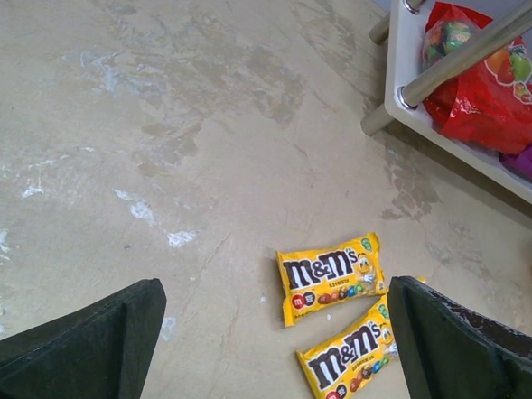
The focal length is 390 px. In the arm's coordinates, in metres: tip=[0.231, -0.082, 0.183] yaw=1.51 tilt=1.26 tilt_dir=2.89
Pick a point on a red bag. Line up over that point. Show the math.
Red bag: at (481, 106)
Spot straight below the gripper: (164, 328)
Gap right in the image ≈ 0.260 m
Gap up in the image ≈ 0.225 m
Image right, in the arm's axes = (cos(yaw), sin(yaw)) = (cos(1.51), sin(1.51)) = (0.061, 0.998)
Image up, in the arm's axes = (-sin(yaw), cos(yaw)) = (-0.998, 0.061)
Move = gap right * image right + gap up * image up = 0.260 * (0.061, 0.998) + 0.225 * (-0.998, 0.061) = (-0.209, 0.273) m
New position = tip + move = (0.231, -0.082) + (-0.209, 0.273) = (0.022, 0.191) m
Distance to move = sqrt((-0.209)^2 + 0.273^2) = 0.344 m
Lined up before the move (within 0.02 m)? 0.344 >= 0.02, so no
